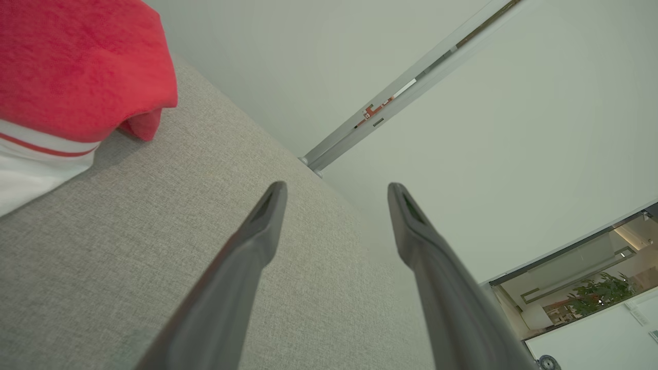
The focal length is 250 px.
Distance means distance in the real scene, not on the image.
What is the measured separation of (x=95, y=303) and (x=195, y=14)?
0.650m

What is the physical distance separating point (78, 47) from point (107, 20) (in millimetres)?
31

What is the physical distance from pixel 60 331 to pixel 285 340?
6.08 inches

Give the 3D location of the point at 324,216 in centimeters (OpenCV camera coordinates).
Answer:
(-0.7, 6.2, 39.4)

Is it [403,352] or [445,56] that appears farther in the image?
[445,56]

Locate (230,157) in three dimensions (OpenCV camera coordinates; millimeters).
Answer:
(-118, -23, 301)

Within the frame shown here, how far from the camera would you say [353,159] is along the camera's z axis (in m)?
0.792

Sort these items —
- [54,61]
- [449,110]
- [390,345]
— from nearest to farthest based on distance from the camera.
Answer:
[54,61] < [390,345] < [449,110]

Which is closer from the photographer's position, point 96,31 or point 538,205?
point 96,31

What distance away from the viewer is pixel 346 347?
0.267 meters

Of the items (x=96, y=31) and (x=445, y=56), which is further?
(x=445, y=56)

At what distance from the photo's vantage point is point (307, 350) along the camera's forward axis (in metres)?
0.230

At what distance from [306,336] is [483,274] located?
118.2 centimetres

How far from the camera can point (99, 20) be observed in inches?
6.16

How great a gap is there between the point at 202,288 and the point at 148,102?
0.539 feet

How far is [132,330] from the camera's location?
146 millimetres

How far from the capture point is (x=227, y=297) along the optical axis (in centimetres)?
6.2

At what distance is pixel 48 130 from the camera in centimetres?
13.1

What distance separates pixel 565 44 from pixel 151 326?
0.952 meters

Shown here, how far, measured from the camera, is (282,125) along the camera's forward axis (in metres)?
0.725

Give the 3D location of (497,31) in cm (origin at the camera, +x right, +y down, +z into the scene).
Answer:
(41.3, -35.6, 59.7)

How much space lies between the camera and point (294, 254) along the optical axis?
28.7 cm

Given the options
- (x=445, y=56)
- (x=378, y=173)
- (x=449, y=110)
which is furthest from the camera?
(x=378, y=173)
